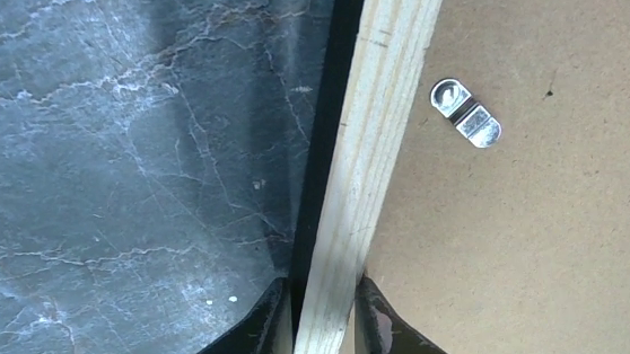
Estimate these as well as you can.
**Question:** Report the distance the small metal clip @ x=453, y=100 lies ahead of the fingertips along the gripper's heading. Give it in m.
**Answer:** About 0.02 meters, forward only.

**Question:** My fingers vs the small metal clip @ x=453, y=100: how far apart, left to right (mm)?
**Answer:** From here, 33 millimeters to the right.

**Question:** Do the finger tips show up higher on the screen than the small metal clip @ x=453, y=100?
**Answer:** No.

